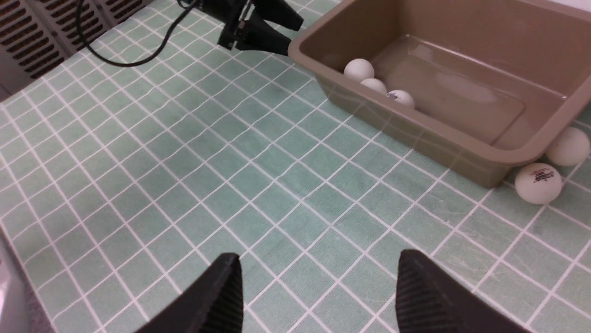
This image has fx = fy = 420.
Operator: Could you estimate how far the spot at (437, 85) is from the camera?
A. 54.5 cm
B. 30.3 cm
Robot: A.
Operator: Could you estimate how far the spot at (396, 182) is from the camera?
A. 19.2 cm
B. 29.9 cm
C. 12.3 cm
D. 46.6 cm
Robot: D.
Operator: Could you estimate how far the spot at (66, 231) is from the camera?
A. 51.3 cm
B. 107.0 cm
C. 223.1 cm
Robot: A.
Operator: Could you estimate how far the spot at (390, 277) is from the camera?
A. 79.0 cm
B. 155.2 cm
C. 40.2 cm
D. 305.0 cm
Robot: C.
